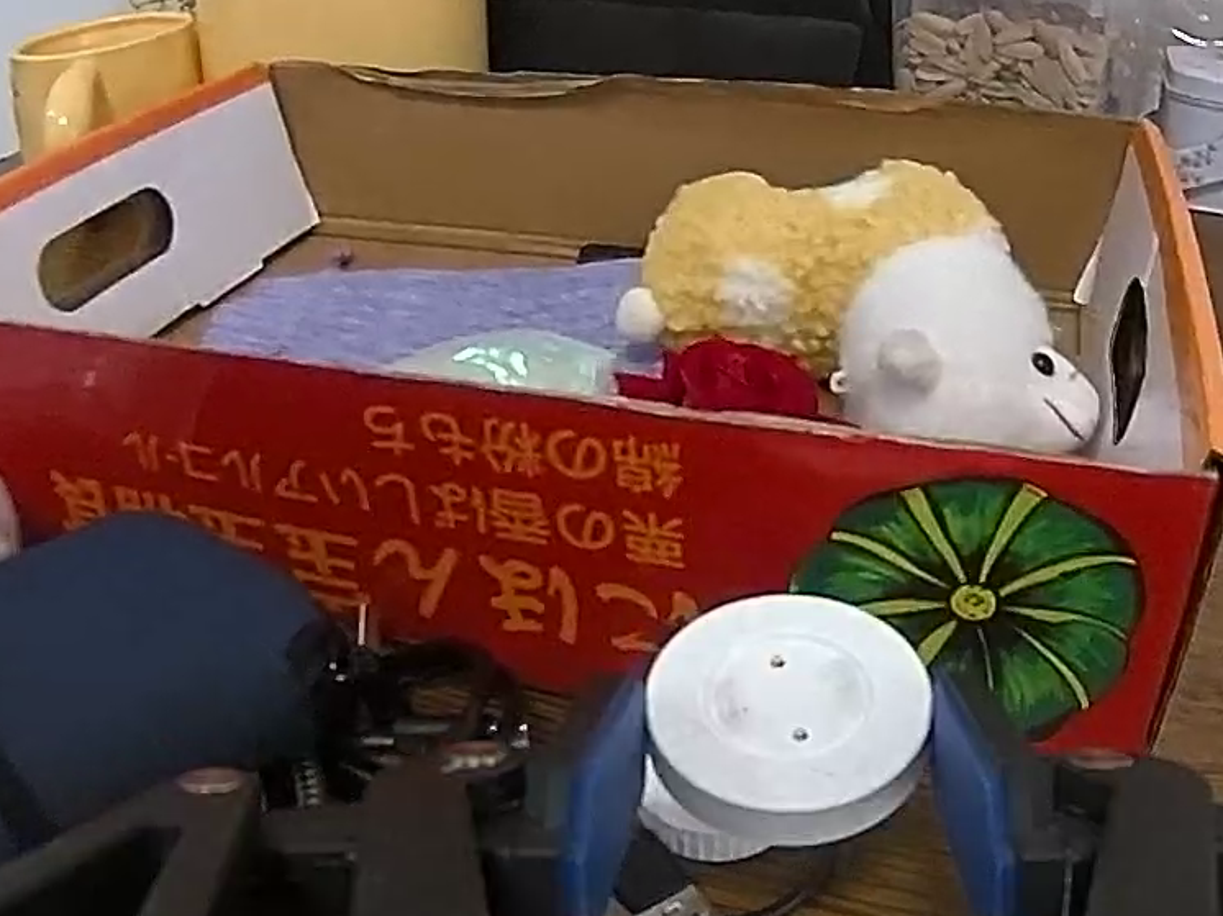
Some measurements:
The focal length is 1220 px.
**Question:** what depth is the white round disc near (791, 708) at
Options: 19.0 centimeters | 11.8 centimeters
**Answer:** 11.8 centimeters

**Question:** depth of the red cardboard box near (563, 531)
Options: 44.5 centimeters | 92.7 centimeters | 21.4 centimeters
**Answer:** 21.4 centimeters

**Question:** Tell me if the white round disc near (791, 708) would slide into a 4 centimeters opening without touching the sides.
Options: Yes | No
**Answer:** Yes

